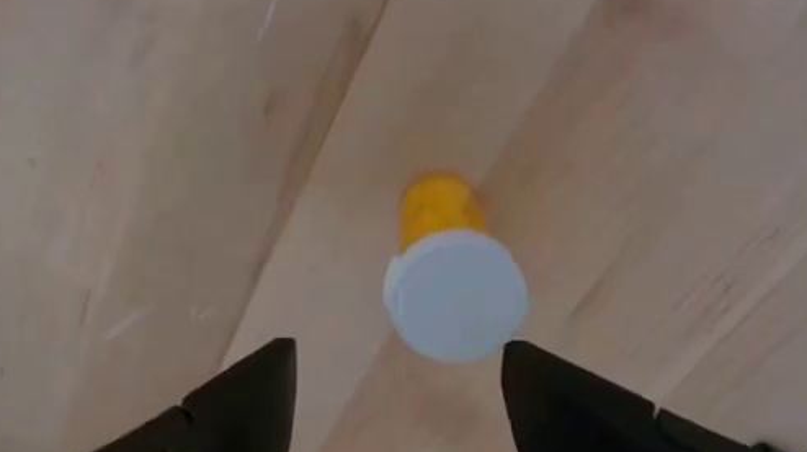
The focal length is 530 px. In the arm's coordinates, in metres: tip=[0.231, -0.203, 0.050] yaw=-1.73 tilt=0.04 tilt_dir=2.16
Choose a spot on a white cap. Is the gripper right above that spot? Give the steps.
White cap: pixel (461, 332)
Going straight down, the gripper lands at: (395, 245)
Offset right in the picture ≈ 0.012 m
Offset up in the picture ≈ 0.005 m (measured parallel to the ground, though from here the point appears below the landing spot)
Picture right, in the arm's axes = (cos(yaw), sin(yaw)) = (cos(-1.73), sin(-1.73)) = (-0.159, -0.987)
Picture up, in the arm's axes = (-sin(yaw), cos(yaw)) = (0.987, -0.159)
Move = offset right * picture right + offset up * picture up = 0.012 * (-0.159, -0.987) + 0.005 * (0.987, -0.159) = (0.003, -0.013) m
New position = tip + move = (0.231, -0.203) + (0.003, -0.013) = (0.234, -0.216) m
Distance to move = sqrt(0.003^2 + (-0.013)^2) = 0.013 m
Lined up (within 0.02 m)? 0.013 < 0.02, so yes
